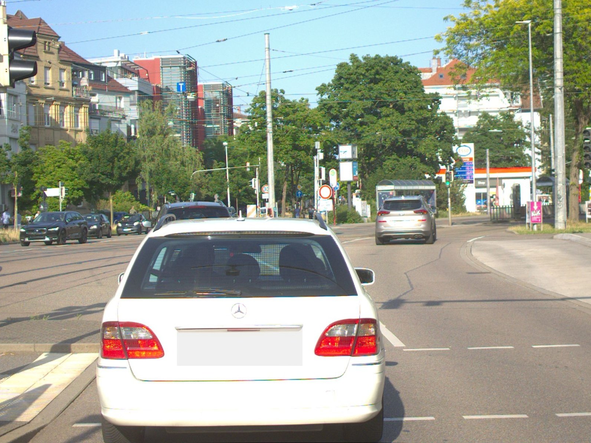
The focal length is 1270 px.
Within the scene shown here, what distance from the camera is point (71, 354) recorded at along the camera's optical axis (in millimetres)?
13092

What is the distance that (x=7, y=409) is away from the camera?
32.0ft

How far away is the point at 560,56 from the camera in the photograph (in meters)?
58.9

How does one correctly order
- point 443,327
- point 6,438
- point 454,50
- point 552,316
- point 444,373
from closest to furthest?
point 6,438 < point 444,373 < point 443,327 < point 552,316 < point 454,50

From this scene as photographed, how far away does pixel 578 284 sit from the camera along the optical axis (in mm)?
21837

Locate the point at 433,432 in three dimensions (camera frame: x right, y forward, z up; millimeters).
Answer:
(955, 8775, -1450)

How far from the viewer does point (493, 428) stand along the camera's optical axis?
878 centimetres

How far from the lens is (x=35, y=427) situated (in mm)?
9053

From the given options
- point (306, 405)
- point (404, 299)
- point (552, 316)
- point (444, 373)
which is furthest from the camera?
point (404, 299)

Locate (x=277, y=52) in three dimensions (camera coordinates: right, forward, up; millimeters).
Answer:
(-1003, 72616, 9637)

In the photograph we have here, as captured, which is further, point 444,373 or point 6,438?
point 444,373

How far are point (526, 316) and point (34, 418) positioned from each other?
902cm

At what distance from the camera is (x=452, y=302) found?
63.4 ft

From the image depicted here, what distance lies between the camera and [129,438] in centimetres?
688

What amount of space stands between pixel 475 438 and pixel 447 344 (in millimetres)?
5472

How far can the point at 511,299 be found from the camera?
19.5 m

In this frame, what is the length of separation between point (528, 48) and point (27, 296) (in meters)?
38.8

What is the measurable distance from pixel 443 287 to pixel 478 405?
1284cm

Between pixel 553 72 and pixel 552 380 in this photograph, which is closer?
pixel 552 380

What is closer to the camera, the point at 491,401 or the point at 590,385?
the point at 491,401

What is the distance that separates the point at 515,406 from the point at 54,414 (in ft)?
11.6

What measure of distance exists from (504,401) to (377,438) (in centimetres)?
304

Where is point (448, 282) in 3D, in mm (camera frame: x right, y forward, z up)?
(2847, 23588, -1133)
